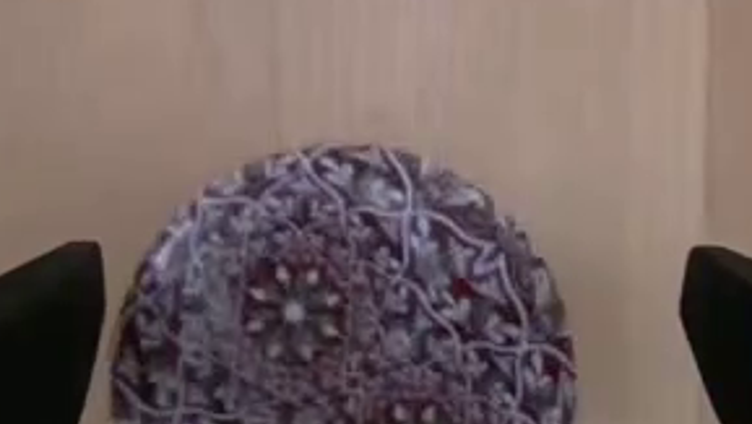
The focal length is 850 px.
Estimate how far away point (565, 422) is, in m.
0.109
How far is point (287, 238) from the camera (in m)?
0.109
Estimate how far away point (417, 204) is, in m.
0.112
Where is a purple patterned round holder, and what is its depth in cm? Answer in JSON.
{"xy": [342, 365], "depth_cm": 10.7}
